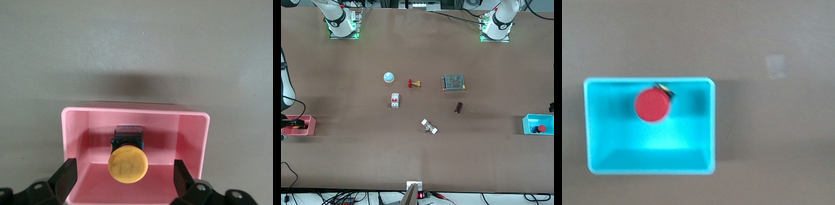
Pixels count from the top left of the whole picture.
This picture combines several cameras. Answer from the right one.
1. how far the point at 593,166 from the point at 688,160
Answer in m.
0.111
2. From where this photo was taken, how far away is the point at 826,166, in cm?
41.6
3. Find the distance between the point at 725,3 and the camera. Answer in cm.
39.3
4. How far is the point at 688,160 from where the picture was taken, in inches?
14.8
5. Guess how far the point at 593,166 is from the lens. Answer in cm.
34.3
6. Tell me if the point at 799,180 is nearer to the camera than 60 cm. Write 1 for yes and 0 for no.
1
